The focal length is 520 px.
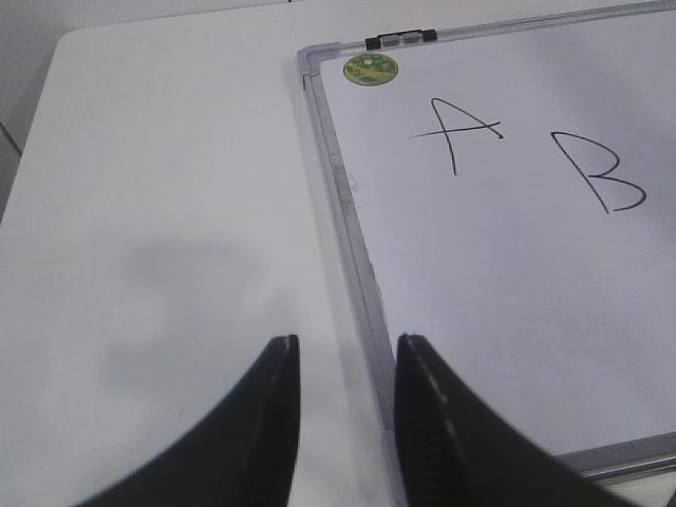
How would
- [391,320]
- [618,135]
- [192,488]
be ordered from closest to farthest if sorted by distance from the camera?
[192,488], [391,320], [618,135]

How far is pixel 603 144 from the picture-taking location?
1.494 ft

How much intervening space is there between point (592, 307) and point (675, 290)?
2.42 inches

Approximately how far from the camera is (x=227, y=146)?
0.473 metres

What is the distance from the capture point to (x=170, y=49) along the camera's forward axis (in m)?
0.573

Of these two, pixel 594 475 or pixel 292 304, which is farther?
pixel 292 304

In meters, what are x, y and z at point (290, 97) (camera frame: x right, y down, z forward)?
(-0.047, -0.137, 0.514)

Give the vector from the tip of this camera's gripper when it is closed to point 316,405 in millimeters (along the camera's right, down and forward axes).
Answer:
(-16, 69, 203)

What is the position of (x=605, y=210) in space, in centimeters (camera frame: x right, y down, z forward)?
(20.9, -2.0, 40.9)

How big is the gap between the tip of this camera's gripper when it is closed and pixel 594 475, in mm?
229

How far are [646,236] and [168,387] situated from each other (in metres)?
0.357

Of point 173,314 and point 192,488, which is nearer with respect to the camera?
point 192,488

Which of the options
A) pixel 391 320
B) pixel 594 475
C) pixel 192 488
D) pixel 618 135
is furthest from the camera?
pixel 618 135

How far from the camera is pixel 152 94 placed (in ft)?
1.716

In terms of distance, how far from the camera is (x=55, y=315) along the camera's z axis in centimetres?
36.9

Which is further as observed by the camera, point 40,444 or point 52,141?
point 52,141

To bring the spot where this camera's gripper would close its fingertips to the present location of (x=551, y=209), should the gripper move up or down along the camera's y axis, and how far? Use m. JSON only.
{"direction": "up", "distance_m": 0.056}

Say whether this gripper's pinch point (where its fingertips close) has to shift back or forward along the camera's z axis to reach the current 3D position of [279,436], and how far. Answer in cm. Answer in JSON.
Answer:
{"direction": "back", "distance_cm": 2.9}

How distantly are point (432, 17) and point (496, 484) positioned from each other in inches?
24.04

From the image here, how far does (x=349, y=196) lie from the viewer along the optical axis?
42.5 centimetres

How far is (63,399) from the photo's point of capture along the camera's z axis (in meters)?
0.330

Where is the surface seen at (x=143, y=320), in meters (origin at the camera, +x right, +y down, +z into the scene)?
(-0.136, 0.059, 0.364)

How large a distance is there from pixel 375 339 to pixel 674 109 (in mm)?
366

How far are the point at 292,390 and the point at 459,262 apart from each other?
29.7 cm

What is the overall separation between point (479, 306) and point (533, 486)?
303 millimetres

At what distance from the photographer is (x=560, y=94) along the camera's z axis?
1.639 feet

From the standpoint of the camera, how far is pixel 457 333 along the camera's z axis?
34.6 cm
